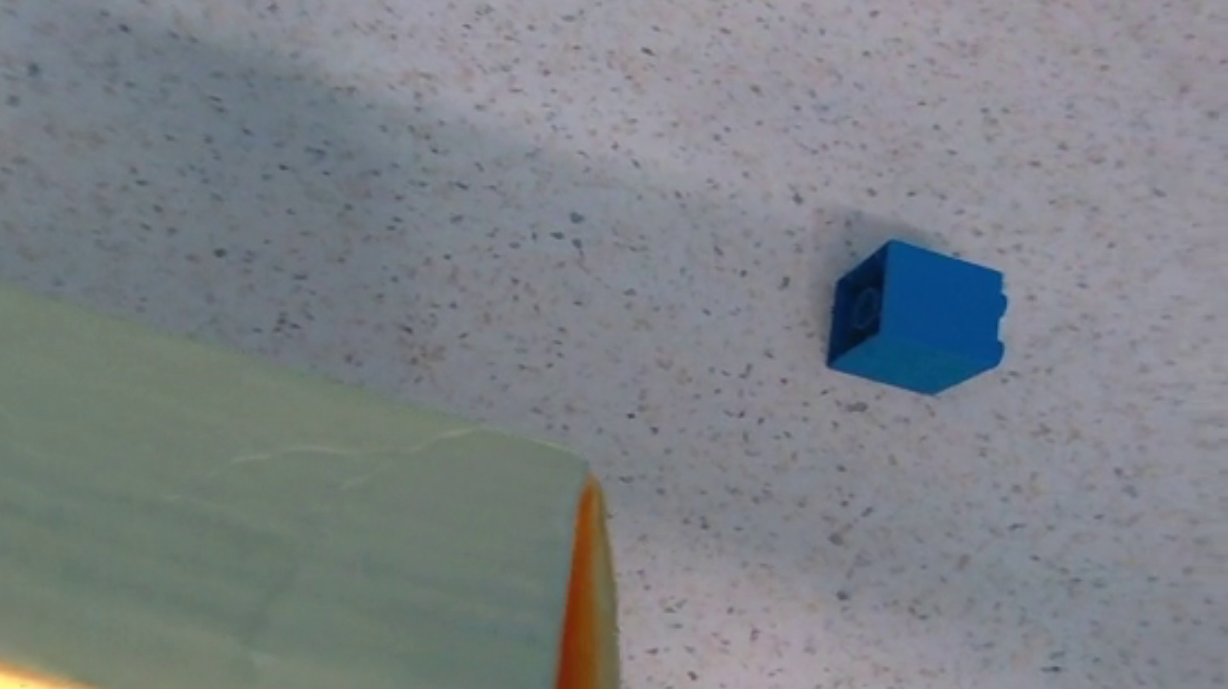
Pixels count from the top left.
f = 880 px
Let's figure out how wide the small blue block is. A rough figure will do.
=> 50 millimeters
